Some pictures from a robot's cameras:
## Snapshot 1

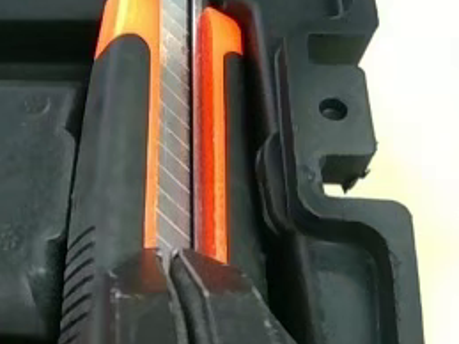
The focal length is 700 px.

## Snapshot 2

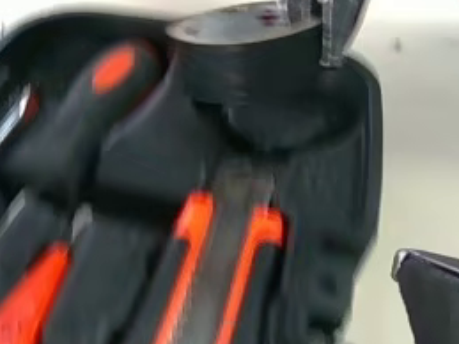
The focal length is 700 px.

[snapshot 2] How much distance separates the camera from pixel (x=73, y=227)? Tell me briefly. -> Somewhere near 19.0 centimetres.
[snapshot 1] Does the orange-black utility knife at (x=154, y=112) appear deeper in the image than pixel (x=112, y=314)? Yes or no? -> yes
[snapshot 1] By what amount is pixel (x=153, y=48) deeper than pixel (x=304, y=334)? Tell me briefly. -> Around 2.2 centimetres deeper.
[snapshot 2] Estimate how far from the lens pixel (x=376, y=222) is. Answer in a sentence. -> It's roughly 19.1 centimetres from the lens.
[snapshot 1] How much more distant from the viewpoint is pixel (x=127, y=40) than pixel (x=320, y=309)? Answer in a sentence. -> I'd say 2.0 centimetres.
